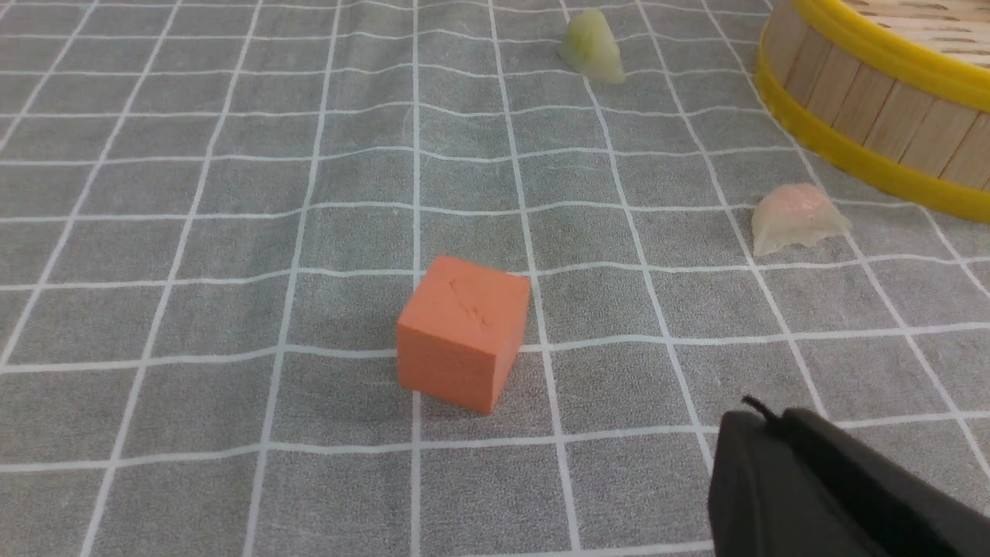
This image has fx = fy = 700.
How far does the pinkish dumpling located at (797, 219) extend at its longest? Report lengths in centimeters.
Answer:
4 cm
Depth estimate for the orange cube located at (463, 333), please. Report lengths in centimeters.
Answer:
22 cm
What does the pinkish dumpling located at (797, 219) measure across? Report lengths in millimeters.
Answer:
30 mm
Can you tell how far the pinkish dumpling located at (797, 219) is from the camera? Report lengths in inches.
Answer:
13 in
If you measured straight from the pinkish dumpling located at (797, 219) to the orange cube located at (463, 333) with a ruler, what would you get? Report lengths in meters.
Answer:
0.18 m
